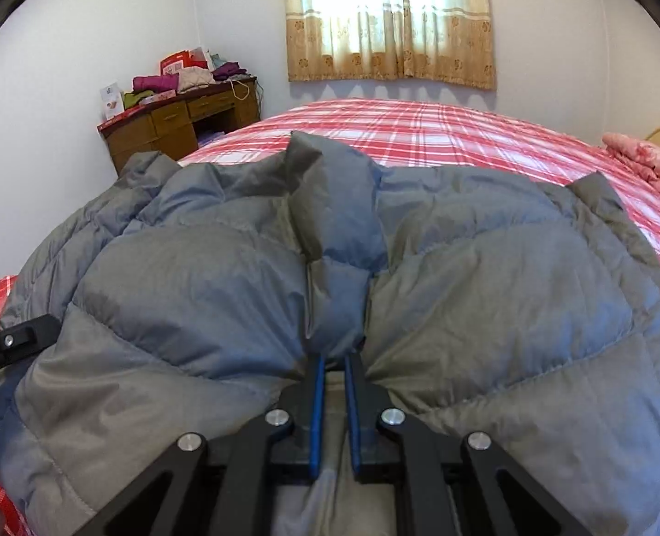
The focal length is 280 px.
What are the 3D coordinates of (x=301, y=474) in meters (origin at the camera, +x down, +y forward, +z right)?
(0.053, 0.059, -0.008)

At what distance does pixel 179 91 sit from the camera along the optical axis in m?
1.351

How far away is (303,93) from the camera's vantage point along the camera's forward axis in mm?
1944

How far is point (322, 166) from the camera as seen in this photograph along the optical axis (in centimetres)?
13.9

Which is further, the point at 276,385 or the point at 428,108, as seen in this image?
the point at 428,108

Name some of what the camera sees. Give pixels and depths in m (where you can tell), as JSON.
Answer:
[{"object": "curtained window", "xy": [391, 28]}, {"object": "pink pillow", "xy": [650, 172]}, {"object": "jacket", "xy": [498, 300], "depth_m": 0.097}, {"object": "wooden desk", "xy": [176, 120], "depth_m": 1.328}]

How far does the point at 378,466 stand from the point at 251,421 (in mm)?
37

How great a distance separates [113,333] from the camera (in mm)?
101

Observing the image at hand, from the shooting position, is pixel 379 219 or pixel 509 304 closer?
pixel 509 304

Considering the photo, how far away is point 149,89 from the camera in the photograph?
1.227m

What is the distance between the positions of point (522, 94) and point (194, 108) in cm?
222.7

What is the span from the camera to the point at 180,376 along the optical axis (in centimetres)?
9.6

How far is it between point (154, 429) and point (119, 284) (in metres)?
0.073

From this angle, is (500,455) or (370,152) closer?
(500,455)

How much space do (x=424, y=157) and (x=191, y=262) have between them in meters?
0.363

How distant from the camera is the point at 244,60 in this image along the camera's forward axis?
6.003ft

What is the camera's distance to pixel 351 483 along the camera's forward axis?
0.211 feet

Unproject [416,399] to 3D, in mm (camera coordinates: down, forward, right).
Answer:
(46, 88, 31)
